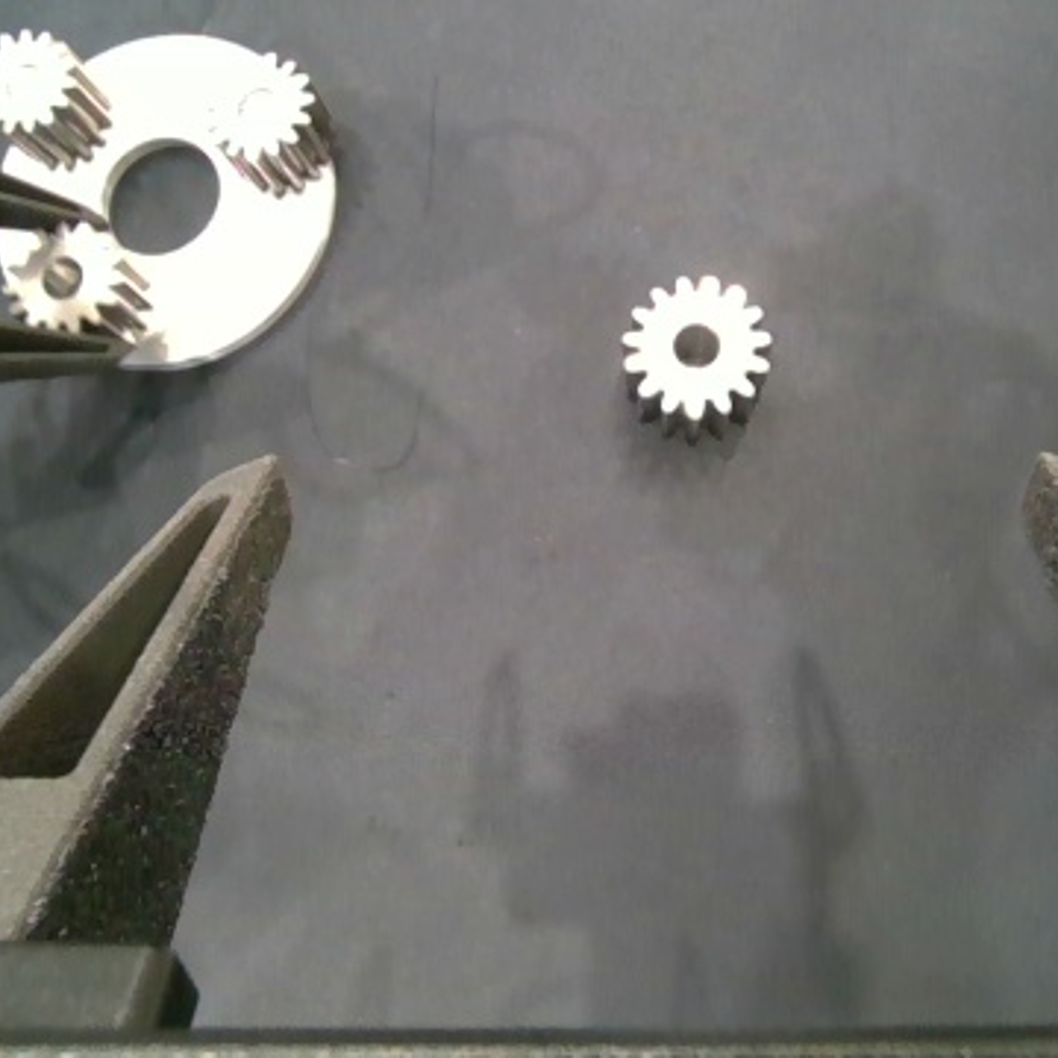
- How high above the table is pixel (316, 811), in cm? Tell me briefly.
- Its height is 0cm.
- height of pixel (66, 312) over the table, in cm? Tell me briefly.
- Its height is 3cm.
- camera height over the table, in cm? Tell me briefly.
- It's 34cm up.
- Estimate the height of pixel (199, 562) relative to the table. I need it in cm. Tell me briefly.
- Its height is 24cm.
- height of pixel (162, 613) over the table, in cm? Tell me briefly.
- Its height is 25cm.
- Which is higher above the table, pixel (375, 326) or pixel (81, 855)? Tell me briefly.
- Pixel (81, 855) is higher.
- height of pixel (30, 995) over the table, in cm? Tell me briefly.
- It's 28cm up.
